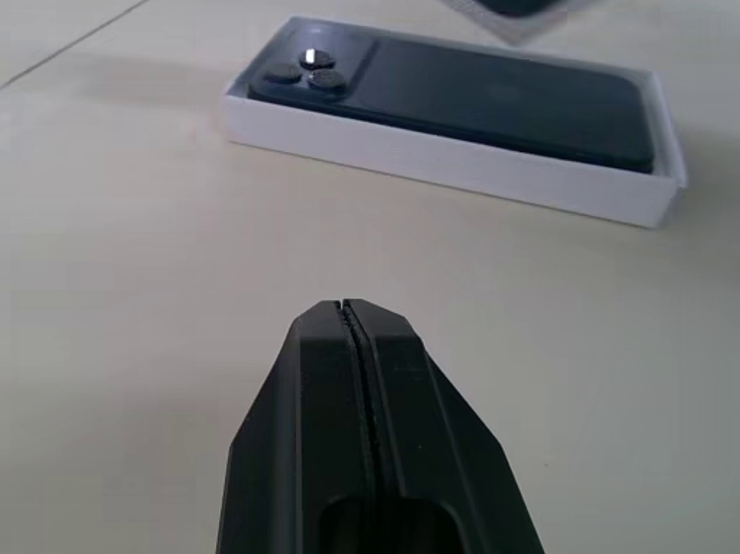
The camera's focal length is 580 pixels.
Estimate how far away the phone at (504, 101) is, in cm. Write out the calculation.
Physical span ≈ 15.5 cm
Edges: (260, 55), (648, 128)
Span in the image = sqrt((648 - 260)^2 + (128 - 55)^2) = 395 px
Depth = focal length * physical span / span in the image = 580 * 15.5 / 395 = 22.8 cm
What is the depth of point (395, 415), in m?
0.065
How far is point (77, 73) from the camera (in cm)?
29.0
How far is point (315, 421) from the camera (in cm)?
6.4
